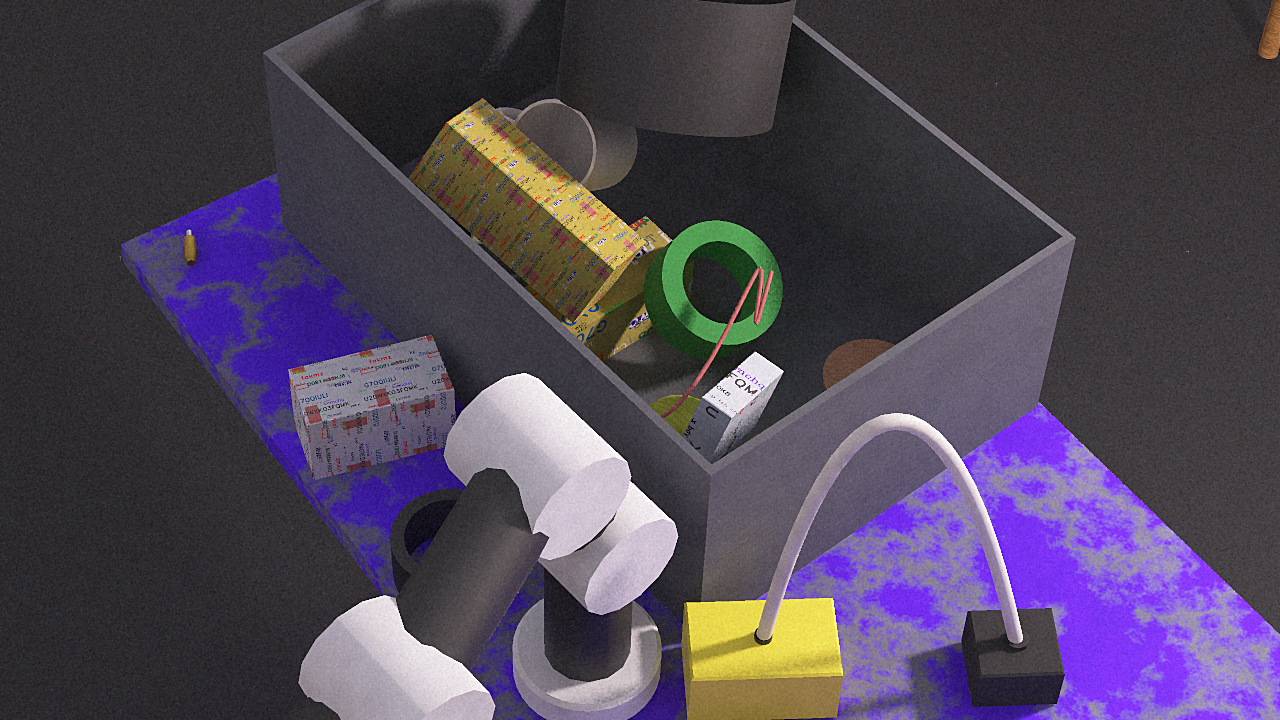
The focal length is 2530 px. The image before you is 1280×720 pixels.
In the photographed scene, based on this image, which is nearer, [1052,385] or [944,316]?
[944,316]

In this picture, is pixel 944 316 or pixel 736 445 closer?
pixel 944 316

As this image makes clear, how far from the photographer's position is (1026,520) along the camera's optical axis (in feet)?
7.153

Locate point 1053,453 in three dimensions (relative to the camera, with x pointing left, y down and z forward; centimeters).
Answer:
(-36.4, 8.2, 222.9)

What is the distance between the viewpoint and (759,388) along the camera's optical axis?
2090 millimetres

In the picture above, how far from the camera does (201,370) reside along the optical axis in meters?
3.144

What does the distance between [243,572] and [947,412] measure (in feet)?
3.608

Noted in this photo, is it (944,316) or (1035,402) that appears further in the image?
(1035,402)

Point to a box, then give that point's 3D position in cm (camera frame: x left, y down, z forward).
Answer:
(372,406), at (22.7, 3.9, 214.5)

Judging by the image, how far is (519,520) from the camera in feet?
5.764

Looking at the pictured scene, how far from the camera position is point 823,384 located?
2270 mm

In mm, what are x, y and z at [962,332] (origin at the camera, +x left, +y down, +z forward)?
(-263, -22, 2064)

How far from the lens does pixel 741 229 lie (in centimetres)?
224.5

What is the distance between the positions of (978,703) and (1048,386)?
1165 mm

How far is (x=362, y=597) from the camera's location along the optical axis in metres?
2.929

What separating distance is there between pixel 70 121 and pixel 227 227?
112.8cm

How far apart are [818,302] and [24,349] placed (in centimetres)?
124.6

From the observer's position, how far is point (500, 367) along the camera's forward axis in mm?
2140
